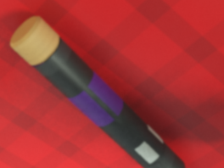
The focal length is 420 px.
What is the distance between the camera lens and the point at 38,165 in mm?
188

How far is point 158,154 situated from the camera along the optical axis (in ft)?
0.540

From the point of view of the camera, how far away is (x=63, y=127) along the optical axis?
0.172 m

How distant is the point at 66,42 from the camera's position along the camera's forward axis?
5.75 inches

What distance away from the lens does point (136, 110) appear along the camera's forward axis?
166mm
